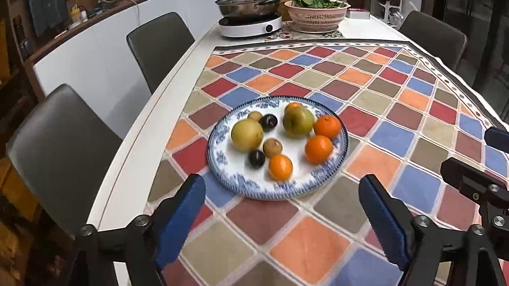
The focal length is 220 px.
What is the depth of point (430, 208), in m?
0.225
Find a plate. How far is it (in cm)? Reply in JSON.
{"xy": [230, 165], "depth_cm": 30.0}
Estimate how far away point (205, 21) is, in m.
1.755
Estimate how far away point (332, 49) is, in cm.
63.3
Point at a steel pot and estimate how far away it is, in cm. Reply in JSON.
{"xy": [249, 6], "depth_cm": 67.8}
